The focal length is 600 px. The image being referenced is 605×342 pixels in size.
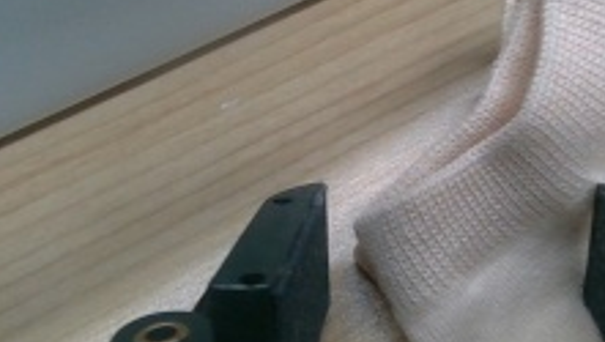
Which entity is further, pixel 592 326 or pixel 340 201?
pixel 340 201

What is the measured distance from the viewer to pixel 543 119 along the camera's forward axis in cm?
8.4

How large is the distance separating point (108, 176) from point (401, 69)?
6.6 cm

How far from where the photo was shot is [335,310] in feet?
0.355

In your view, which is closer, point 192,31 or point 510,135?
point 510,135

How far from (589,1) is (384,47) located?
57 millimetres

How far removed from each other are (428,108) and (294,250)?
6.3 centimetres

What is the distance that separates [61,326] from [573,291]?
0.089m

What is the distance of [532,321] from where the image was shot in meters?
0.091

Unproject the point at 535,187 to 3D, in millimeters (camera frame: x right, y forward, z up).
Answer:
(36, 87, -2)

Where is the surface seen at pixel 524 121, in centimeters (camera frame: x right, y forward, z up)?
(3.3, 8.5, 0.7)

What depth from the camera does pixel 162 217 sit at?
122mm

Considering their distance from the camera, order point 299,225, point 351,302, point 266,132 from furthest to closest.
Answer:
point 266,132
point 351,302
point 299,225

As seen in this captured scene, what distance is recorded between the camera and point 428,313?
0.329ft

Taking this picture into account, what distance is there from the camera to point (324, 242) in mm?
97

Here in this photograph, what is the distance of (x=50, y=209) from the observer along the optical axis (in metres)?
0.125

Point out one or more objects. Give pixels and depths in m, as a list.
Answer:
- sock (562, 143): 0.085 m

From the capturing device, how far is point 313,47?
0.140 meters
